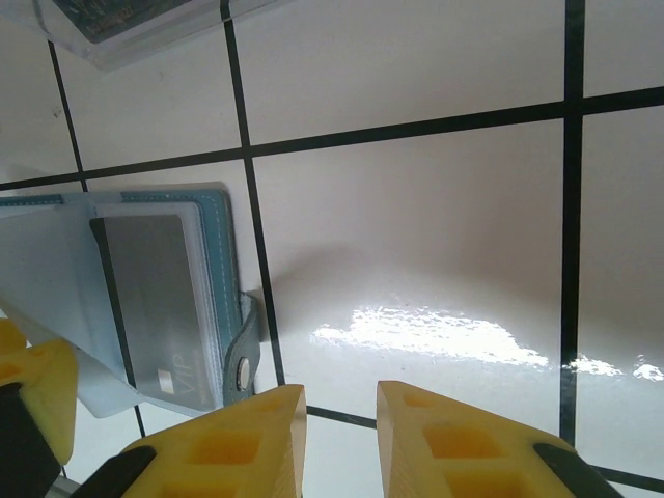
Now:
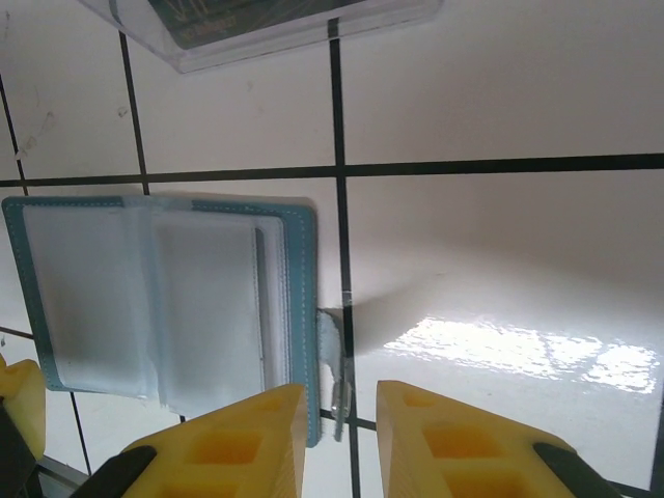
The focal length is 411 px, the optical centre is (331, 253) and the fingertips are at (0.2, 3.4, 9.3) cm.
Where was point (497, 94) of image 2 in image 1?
[376, 61]
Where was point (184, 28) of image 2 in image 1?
[90, 23]
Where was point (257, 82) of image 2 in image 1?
[168, 71]
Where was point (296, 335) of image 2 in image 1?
[221, 319]
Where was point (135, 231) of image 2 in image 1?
[76, 228]
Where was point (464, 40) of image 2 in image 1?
[340, 11]
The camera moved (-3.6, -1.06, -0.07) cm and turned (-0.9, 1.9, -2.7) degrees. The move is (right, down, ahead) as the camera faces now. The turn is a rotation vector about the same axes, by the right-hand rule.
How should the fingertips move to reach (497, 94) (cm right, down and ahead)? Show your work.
Same point in image 1: (376, 61)
Lens distortion: small
With the camera's turn undone = (376, 61) rotated by (0.9, -1.9, 2.7) degrees = (372, 56)
Shift in x = 372 - 497 = -125 px
Pixels from centre = 372 - 331 = 41 px
Depth = (focal length * move right - pixels from centre * move ahead) / shift = (411 * (-3.6) - 41 * (-0.07)) / (-125) = (-1479.6 - (-2.87)) / (-125) = -1476.73 / (-125) = 11.8 cm
Right of the camera = (x - centre x) * depth / focal length = (497 - 331) * 11.8 / 411 = 4.8 cm
Down from the camera = (y - centre y) * depth / focal length = (94 - 253) * 11.8 / 411 = -4.6 cm
Offset = (right, down, depth) - fingertips = (4.8, -4.6, 11.8) - (0.2, 3.4, 9.3) = (4.6, -8.0, 2.5) cm
Is that point where the fingertips would close? no
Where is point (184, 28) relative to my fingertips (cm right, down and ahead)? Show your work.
Same point in image 1: (90, 23)
Lens distortion: small
With the camera's turn undone = (90, 23) rotated by (0.9, -1.9, 2.7) degrees = (81, -2)
Shift in x = 81 - 184 = -103 px
Pixels from centre = 81 - 331 = -250 px
Depth = (focal length * move right - pixels from centre * move ahead) / shift = (411 * (-3.6) - (-250) * (-0.07)) / (-103) = (-1479.6 - 17.5) / (-103) = -1497.1 / (-103) = 14.5 cm
Right of the camera = (x - centre x) * depth / focal length = (184 - 331) * 14.5 / 411 = -5.2 cm
Down from the camera = (y - centre y) * depth / focal length = (28 - 253) * 14.5 / 411 = -7.9 cm
Offset = (right, down, depth) - fingertips = (-5.2, -7.9, 14.5) - (0.2, 3.4, 9.3) = (-5.4, -11.3, 5.2) cm
Is that point where the fingertips would close? no
